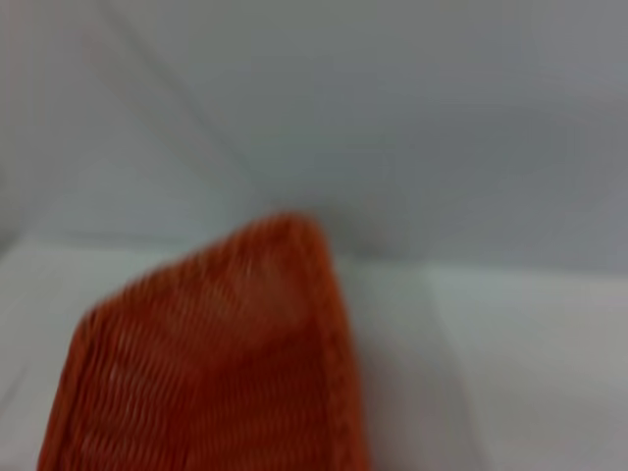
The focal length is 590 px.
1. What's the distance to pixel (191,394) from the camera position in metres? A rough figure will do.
0.50
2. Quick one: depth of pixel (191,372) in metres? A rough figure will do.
0.50
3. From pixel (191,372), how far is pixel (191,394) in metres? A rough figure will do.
0.02
